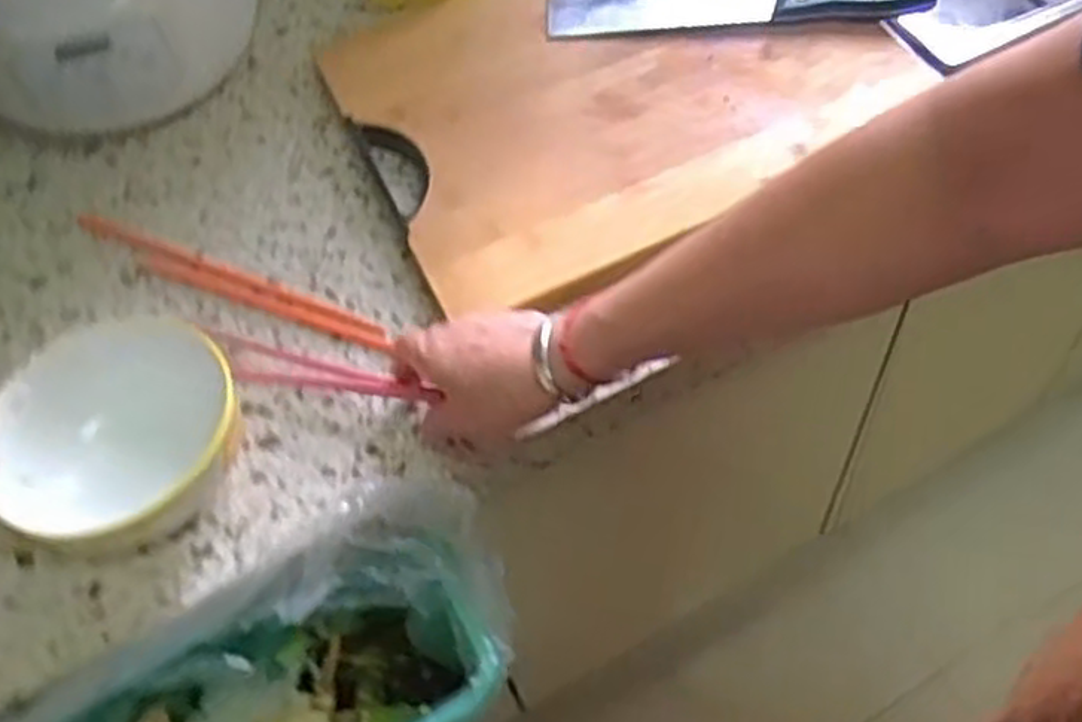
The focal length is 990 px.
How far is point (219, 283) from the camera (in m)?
0.645
